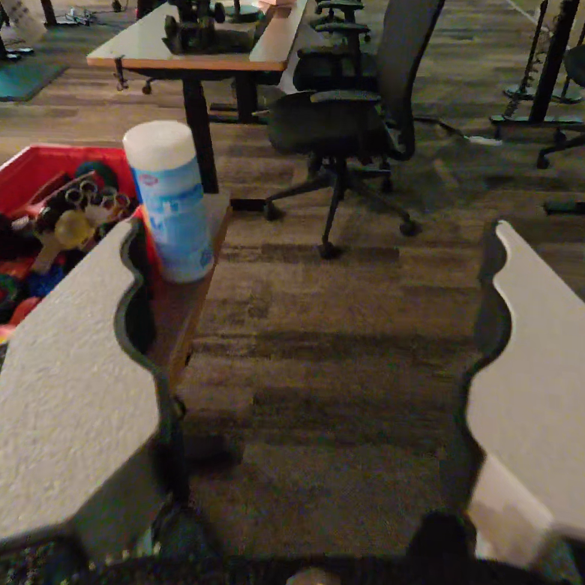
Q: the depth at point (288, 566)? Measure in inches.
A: 2.2 in.
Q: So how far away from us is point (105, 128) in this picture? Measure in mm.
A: 3032 mm.
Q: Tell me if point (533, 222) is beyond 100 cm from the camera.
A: Yes.
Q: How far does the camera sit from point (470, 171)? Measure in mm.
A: 2509 mm.
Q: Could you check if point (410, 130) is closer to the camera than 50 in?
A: No.
